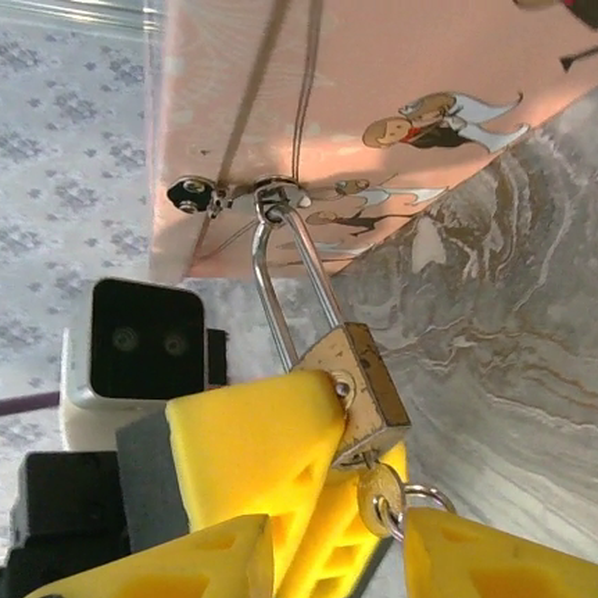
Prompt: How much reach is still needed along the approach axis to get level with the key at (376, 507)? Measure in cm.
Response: about 2.3 cm

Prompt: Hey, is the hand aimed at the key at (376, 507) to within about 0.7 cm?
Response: no

